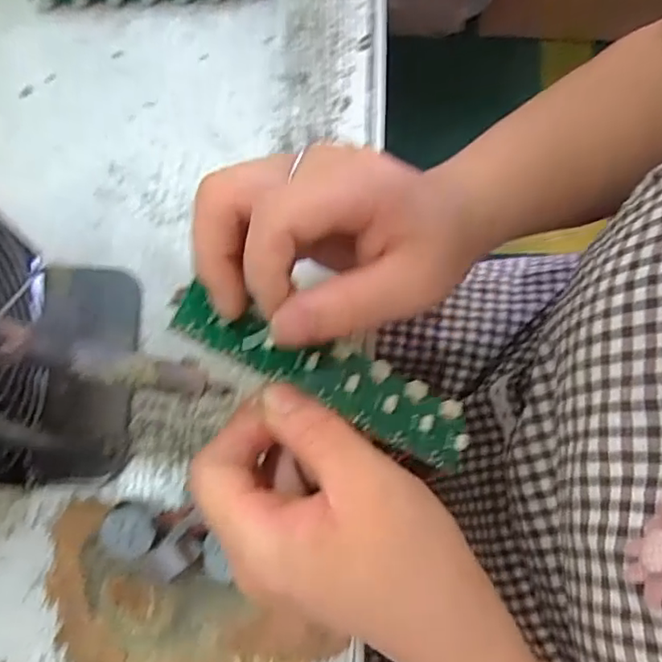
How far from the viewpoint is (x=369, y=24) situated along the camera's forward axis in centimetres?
35.9

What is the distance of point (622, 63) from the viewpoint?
33.2cm

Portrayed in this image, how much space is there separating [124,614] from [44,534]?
5.3 cm

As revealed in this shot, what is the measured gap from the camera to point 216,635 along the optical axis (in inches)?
10.23

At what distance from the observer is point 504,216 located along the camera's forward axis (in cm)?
28.6

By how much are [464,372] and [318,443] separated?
0.25m

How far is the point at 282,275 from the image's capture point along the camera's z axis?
0.21 meters

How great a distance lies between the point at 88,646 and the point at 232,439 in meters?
0.13

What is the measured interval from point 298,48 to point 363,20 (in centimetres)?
4.2

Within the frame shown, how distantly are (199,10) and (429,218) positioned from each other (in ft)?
0.73

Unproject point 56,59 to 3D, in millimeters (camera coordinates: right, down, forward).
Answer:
(-157, -153, 348)

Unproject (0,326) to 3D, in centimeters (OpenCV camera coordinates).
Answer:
(-9.4, 0.0, 16.7)

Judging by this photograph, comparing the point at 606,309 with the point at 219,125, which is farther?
the point at 219,125

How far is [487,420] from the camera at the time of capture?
405 millimetres

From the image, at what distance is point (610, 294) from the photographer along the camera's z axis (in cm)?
26.2

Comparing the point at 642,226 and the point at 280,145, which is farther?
the point at 280,145

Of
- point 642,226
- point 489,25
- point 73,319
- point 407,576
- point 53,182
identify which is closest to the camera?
point 407,576

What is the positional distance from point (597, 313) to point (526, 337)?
17.0 centimetres

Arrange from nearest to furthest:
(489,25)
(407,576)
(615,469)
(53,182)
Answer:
(407,576) < (615,469) < (53,182) < (489,25)

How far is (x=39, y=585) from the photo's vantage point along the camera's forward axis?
26.4 centimetres

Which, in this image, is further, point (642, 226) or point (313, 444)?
point (642, 226)

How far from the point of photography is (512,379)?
38.4 centimetres

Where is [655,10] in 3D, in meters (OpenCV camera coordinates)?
(0.639, -0.627, 1.246)
